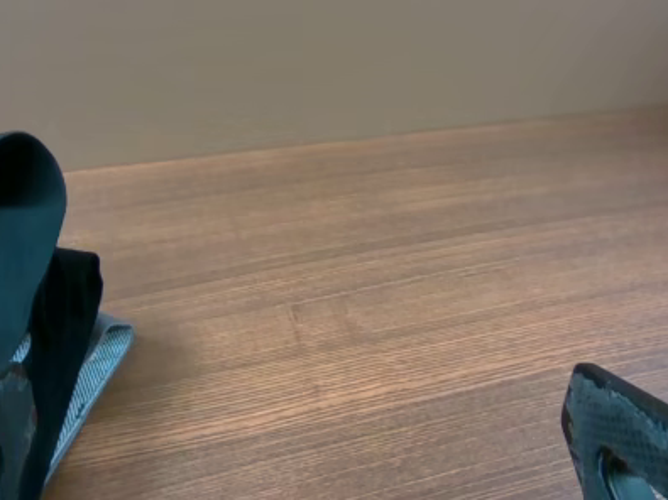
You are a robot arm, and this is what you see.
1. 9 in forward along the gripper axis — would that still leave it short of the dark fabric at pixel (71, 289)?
no
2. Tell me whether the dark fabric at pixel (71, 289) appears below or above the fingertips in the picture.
above
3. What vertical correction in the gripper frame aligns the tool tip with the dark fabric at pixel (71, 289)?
4.3 in down
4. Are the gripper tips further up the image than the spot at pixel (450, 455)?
yes
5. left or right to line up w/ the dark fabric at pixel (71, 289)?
left
